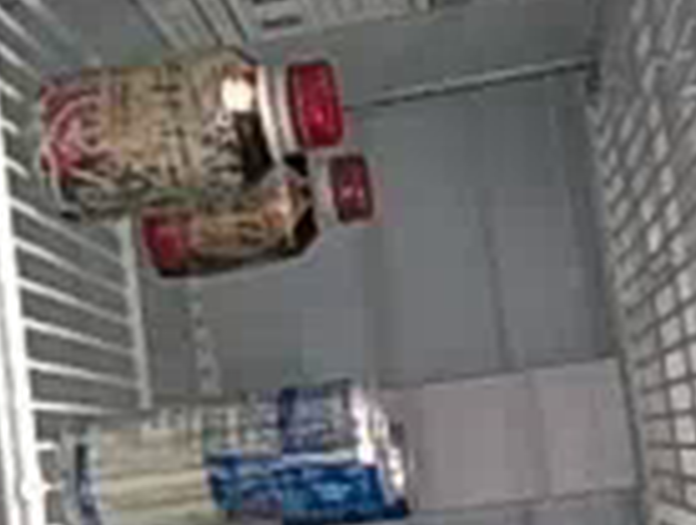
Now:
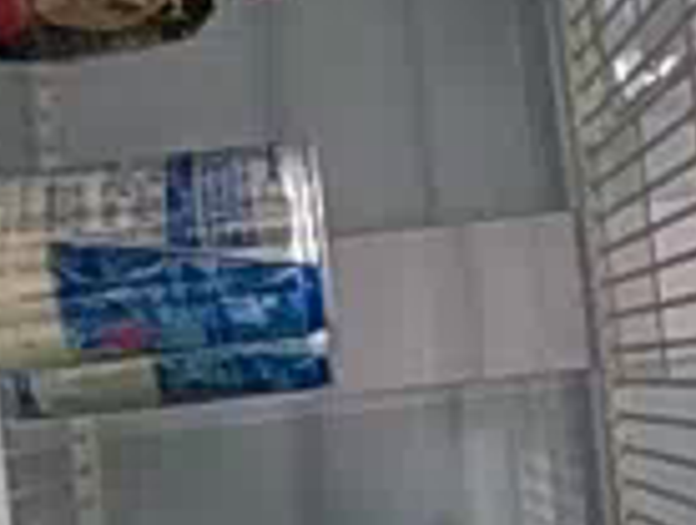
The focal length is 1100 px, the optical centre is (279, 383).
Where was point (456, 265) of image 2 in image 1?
[524, 404]
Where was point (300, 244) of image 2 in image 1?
[364, 449]
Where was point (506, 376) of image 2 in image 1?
[568, 493]
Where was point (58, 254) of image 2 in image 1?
[209, 462]
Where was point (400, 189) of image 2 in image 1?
[478, 342]
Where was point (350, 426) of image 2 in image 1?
out of view
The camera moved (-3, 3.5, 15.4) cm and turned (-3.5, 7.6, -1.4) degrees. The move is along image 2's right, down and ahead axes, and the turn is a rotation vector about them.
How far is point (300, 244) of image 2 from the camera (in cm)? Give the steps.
Same point in image 1: (364, 449)
Lens distortion: small
Corrected for the turn = (364, 449) rotated by (3.5, -7.6, 1.4) degrees = (217, 382)
Parallax in y = 382 - 244 = 138 px
Pixels from centre = 382 - 383 = -1 px
Depth = (focal length * move down - pixels from centre * move ahead) / parallax = (1100 * 3.5 - (-1) * 15.4) / 138 = (3850 - (-15.4)) / 138 = 3865.4 / 138 = 28.0 cm
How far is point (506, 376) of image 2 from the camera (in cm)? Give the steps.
Same point in image 1: (568, 493)
Lens distortion: small
Corrected for the turn = (568, 493) rotated by (3.5, -7.6, 1.4) degrees = (414, 429)
Parallax in x = 414 - 506 = -92 px
Pixels from centre = 414 - 279 = 135 px
Depth = (focal length * move right - pixels from centre * move ahead) / parallax = (1100 * (-3) - 135 * 15.4) / (-92) = (-3300 - 2079) / (-92) = -5379 / (-92) = 58.5 cm
